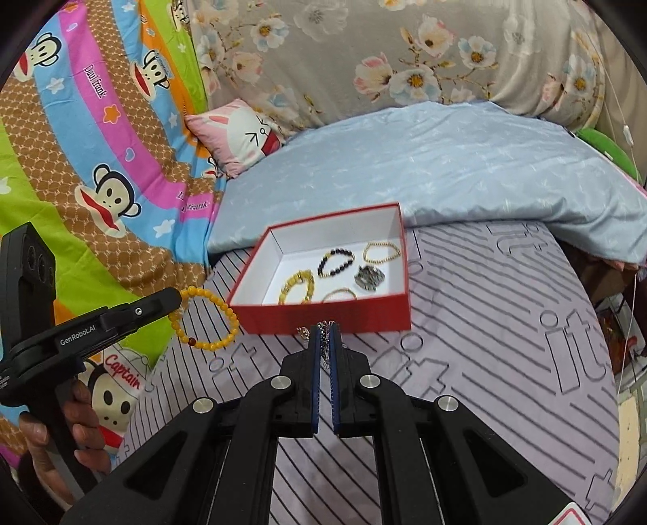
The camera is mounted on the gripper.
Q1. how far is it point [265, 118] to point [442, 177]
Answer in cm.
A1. 93.8 cm

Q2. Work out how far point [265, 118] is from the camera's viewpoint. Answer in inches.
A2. 39.5 in

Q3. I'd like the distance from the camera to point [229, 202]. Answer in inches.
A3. 27.5 in

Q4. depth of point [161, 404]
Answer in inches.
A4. 11.4 in

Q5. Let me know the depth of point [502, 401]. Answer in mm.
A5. 172 mm

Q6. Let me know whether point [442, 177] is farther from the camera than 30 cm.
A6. Yes

